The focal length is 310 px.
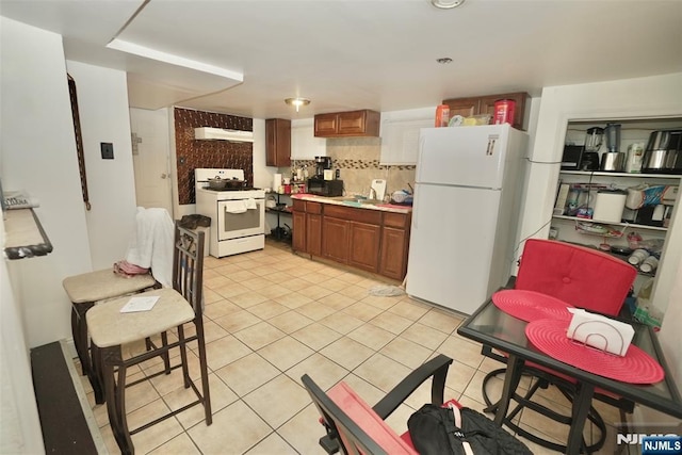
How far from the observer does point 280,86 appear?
303 cm

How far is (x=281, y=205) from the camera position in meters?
5.46

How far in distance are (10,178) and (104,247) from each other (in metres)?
0.82

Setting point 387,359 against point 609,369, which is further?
point 387,359

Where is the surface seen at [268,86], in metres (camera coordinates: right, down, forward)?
(-0.72, -1.39, 3.05)

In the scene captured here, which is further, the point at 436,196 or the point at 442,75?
the point at 436,196

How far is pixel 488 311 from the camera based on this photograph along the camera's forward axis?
58.4 inches

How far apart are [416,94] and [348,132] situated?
1.27 metres

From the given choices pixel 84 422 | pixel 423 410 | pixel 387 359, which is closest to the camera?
pixel 423 410

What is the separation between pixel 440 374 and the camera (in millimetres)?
1229

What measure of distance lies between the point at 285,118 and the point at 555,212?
4106mm

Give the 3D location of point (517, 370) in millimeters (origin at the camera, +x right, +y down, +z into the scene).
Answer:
(904, 732, 1577)

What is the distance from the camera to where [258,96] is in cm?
350

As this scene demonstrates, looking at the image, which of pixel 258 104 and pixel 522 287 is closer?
pixel 522 287

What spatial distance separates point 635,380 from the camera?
1039 mm

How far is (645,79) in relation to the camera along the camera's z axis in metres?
2.31

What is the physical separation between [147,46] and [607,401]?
3.32 metres

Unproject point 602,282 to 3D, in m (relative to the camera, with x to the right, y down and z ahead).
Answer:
(1.42, 0.30, 1.67)

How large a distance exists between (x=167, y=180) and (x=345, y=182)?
2588 millimetres

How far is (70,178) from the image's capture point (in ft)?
6.65

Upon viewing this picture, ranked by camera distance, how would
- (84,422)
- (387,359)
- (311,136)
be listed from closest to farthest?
(84,422)
(387,359)
(311,136)

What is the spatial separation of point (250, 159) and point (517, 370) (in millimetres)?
4820

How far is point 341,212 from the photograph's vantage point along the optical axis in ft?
13.0
